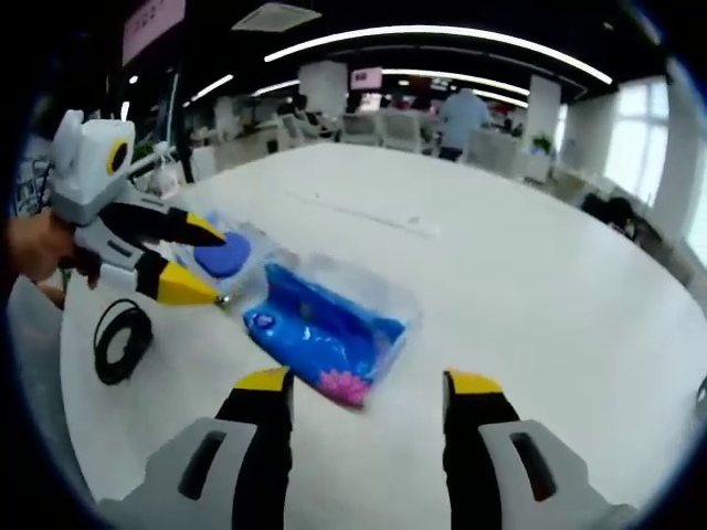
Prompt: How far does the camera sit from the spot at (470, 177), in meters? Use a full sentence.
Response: Seen from the camera, the spot at (470, 177) lies at a depth of 0.627 meters.

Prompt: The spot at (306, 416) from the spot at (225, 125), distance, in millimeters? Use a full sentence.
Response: The spot at (306, 416) and the spot at (225, 125) sit about 5797 millimeters from each other.

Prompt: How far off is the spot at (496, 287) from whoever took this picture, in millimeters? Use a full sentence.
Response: Seen from the camera, the spot at (496, 287) lies at a depth of 248 millimeters.

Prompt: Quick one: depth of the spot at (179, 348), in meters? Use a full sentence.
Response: The depth of the spot at (179, 348) is 0.168 meters.

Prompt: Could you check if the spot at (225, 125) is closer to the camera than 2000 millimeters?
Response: no

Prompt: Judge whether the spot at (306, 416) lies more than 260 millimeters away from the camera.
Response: no

